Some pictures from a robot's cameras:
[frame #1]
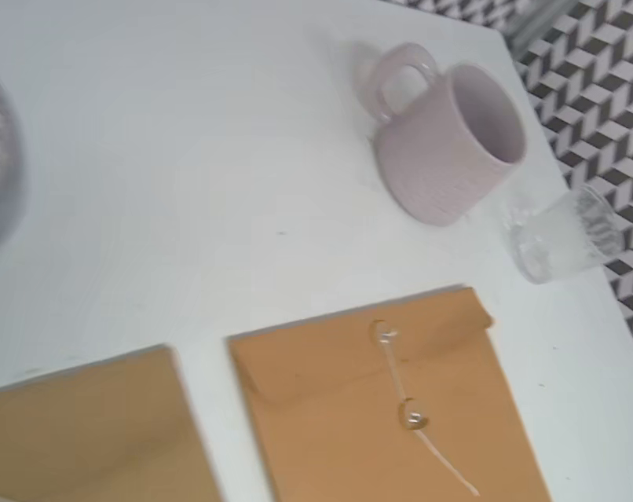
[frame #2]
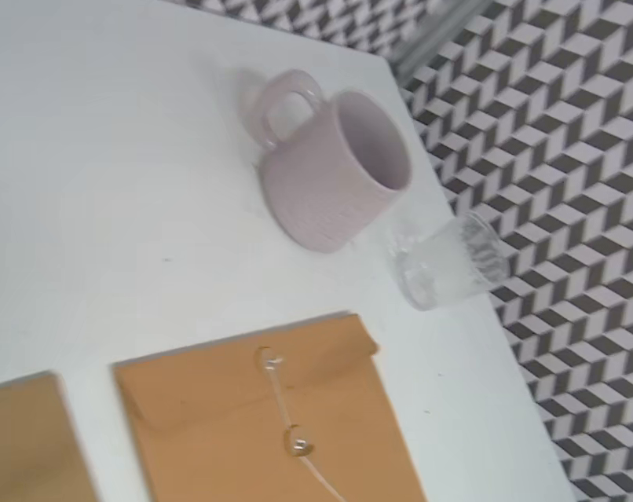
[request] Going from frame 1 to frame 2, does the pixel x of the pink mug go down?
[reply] yes
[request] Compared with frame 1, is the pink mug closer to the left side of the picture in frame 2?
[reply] yes
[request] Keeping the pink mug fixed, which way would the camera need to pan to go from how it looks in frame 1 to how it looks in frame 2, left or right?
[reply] right
